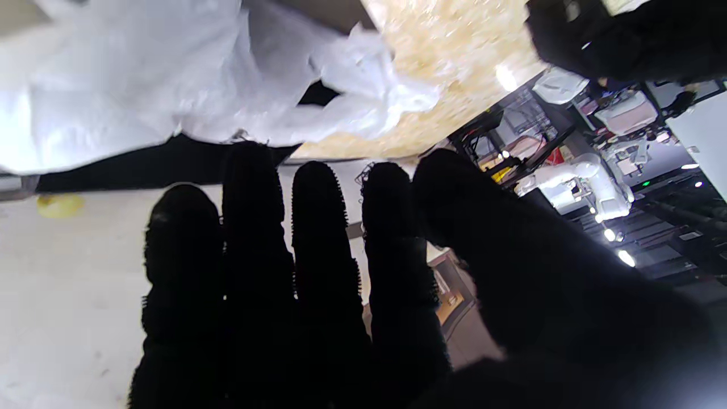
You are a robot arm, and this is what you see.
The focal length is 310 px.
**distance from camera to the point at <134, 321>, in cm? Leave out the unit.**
32.3

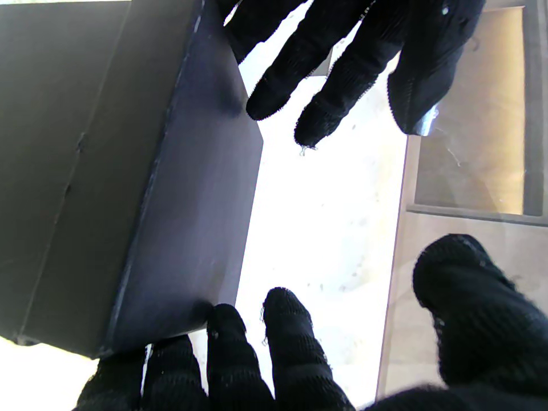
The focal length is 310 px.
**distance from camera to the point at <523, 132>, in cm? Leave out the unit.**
39.7

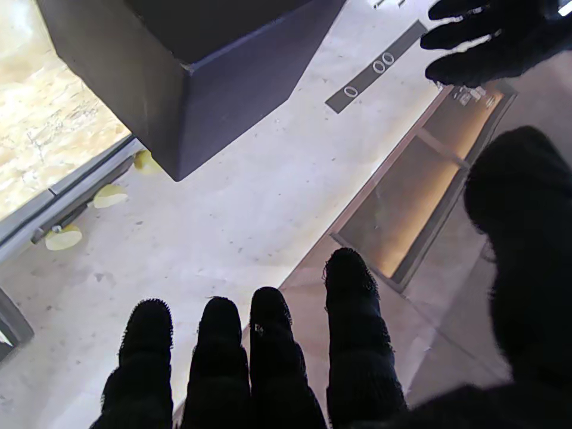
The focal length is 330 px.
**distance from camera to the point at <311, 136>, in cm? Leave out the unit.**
58.9

